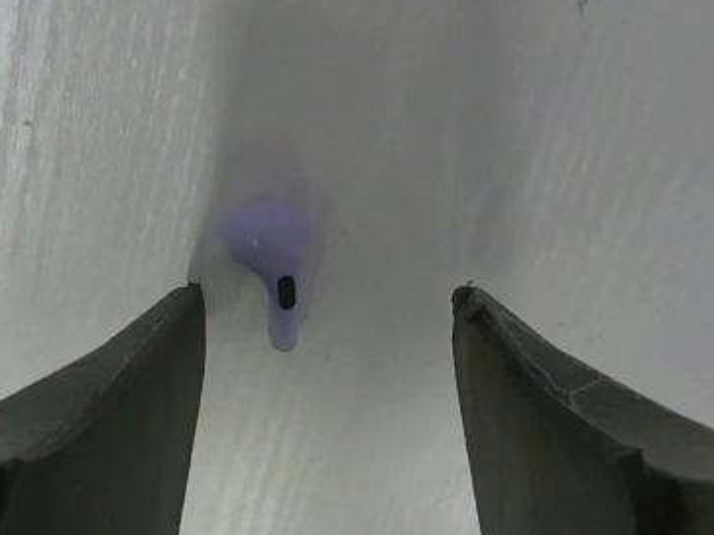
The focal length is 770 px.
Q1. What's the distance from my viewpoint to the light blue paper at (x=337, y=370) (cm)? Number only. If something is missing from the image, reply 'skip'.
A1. skip

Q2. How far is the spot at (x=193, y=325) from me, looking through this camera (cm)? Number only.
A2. 13.3

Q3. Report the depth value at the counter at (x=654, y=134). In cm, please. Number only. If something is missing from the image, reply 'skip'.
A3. 14.7

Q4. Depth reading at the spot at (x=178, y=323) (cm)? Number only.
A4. 12.1

